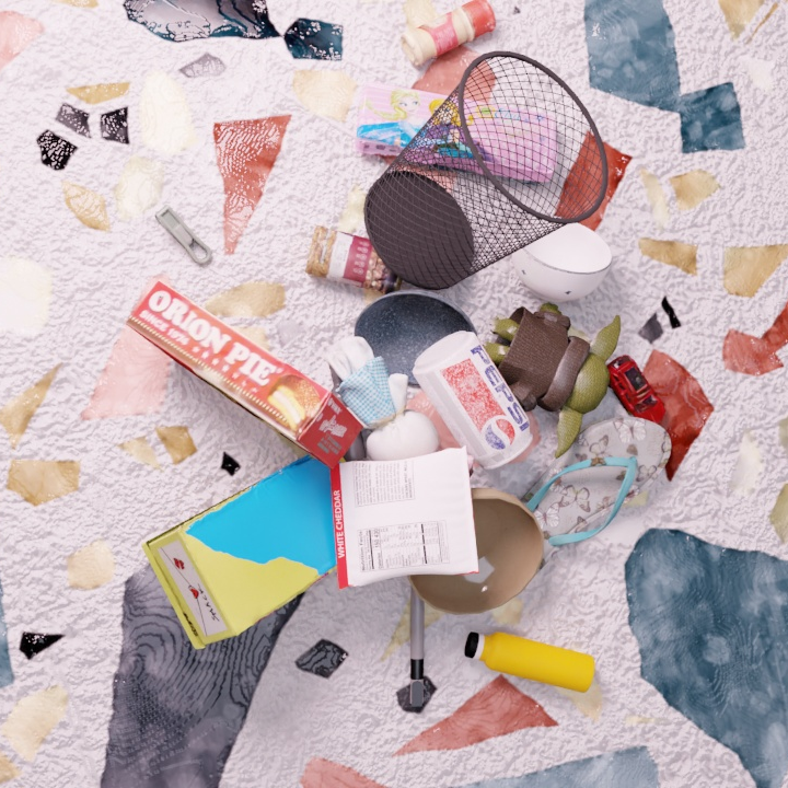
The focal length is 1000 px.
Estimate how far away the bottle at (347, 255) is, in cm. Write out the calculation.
Edges: (307, 258), (400, 281)
Physical size ~ 10.6 cm
Size in the image = sqrt((400 - 307)**2 + (281 - 258)**2) = 96 px
Depth = focal length * physical size / size in the image = 1000 * 10.6 / 96 = 110.4 cm
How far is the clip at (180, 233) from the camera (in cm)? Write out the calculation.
Edges: (159, 210), (209, 263)
Physical size ~ 8.0 cm
Size in the image = sqrt((209 - 159)**2 + (263 - 210)**2) = 73 px
Depth = focal length * physical size / size in the image = 1000 * 8.0 / 73 = 109.6 cm
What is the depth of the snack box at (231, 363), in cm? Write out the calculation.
Edges: (140, 297), (352, 444)
Physical size ~ 26.2 cm
Size in the image = sqrt((352 - 140)**2 + (444 - 297)**2) = 258 px
Depth = focal length * physical size / size in the image = 1000 * 26.2 / 258 = 101.6 cm
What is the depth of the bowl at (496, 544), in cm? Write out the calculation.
Edges: (518, 499), (441, 611)
Physical size ~ 14.8 cm
Size in the image = sqrt((518 - 441)**2 + (611 - 499)**2) = 136 px
Depth = focal length * physical size / size in the image = 1000 * 14.8 / 136 = 108.8 cm
